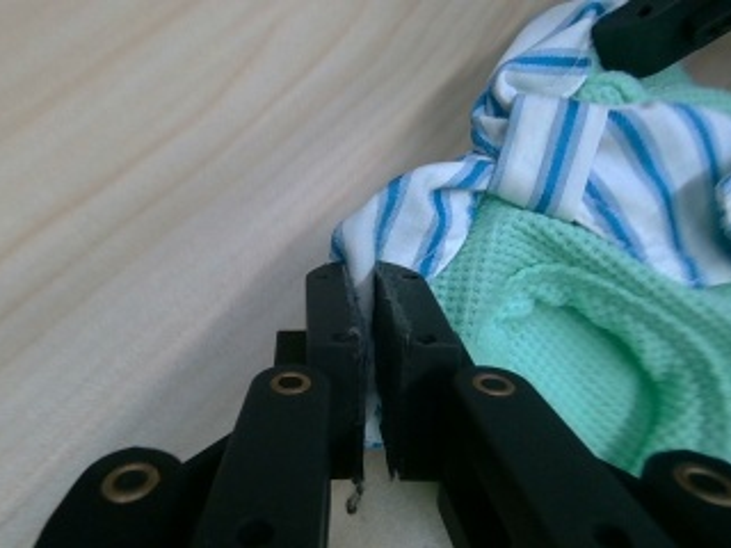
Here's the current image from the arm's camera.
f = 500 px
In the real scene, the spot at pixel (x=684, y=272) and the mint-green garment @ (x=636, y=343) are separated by 2.5 cm, point to point.
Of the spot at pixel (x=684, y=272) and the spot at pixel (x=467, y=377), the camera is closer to the spot at pixel (x=467, y=377).
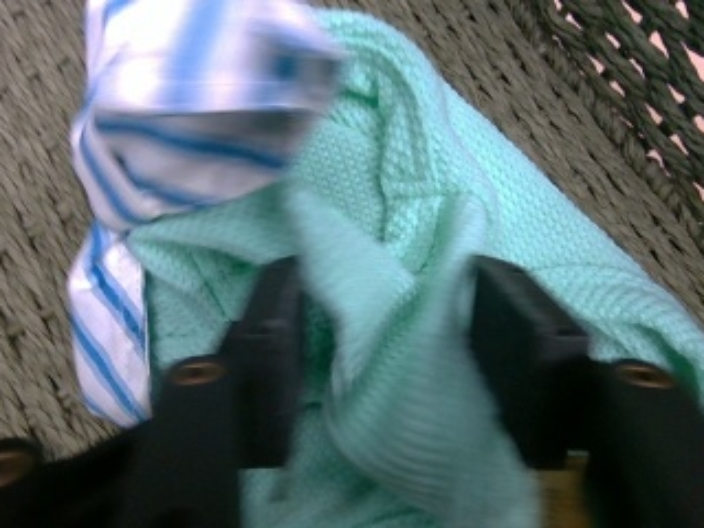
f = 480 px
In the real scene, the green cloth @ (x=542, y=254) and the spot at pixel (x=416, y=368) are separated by 4.6 cm, point to point.
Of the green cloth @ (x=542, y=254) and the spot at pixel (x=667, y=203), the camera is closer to the green cloth @ (x=542, y=254).
